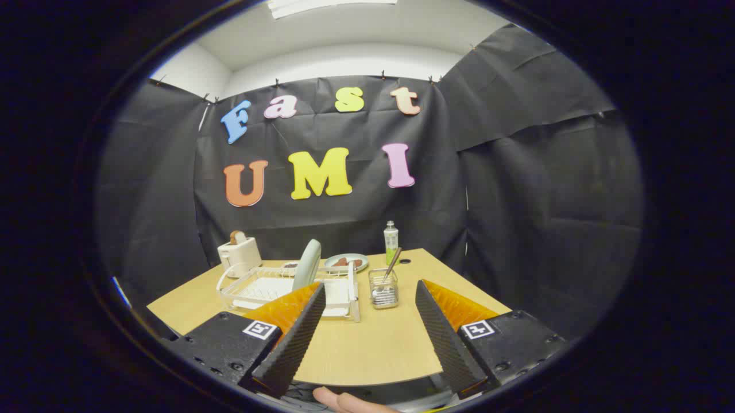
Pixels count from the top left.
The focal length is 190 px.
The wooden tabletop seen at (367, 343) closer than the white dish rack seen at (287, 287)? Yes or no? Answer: yes
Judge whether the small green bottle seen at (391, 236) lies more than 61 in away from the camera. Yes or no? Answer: no
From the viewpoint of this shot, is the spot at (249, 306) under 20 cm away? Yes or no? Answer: no
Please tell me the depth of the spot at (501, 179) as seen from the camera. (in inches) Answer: 29.4 in
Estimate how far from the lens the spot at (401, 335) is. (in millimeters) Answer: 293 mm
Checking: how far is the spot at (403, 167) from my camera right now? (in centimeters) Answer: 104.2 cm
